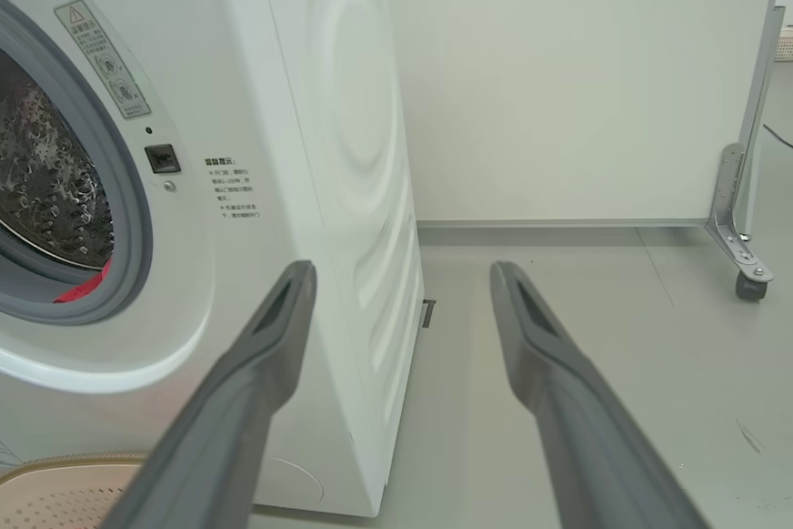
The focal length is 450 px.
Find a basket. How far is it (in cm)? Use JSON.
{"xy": [52, 496], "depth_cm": 51.8}
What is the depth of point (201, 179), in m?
0.302
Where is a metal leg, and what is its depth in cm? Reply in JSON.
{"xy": [755, 276], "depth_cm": 73.1}
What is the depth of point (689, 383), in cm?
64.0
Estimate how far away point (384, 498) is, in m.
0.572
